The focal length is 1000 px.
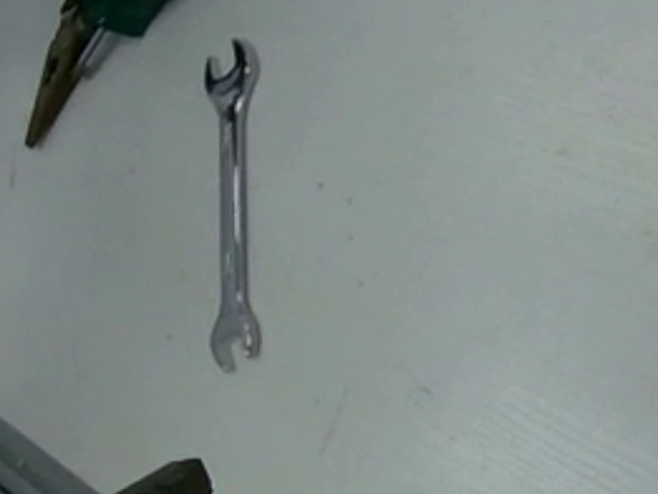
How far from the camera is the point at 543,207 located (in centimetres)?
35.7

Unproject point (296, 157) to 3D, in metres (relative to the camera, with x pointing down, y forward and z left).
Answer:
(-0.038, 0.441, 0.012)

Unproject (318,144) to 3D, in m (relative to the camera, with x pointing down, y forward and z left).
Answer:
(-0.043, 0.433, 0.003)

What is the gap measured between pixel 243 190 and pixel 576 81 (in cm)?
16.4

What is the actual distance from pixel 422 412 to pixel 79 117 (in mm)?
264

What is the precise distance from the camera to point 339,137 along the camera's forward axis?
42.8cm

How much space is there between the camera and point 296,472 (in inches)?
16.08

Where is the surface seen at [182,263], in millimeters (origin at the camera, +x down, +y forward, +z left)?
(8, 474, 65)

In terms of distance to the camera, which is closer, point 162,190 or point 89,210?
point 162,190

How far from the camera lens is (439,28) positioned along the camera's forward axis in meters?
0.403

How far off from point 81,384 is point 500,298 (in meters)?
0.234

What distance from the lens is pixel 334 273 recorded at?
41.5 centimetres

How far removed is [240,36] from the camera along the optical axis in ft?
1.563

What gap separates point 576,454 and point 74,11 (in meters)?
0.352

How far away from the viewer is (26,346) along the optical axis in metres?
0.537

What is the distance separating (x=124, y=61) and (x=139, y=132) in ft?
0.137

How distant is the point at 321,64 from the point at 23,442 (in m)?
0.245

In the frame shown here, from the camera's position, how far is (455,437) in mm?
363

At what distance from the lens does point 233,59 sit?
478 mm

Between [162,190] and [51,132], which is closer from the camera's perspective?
[162,190]
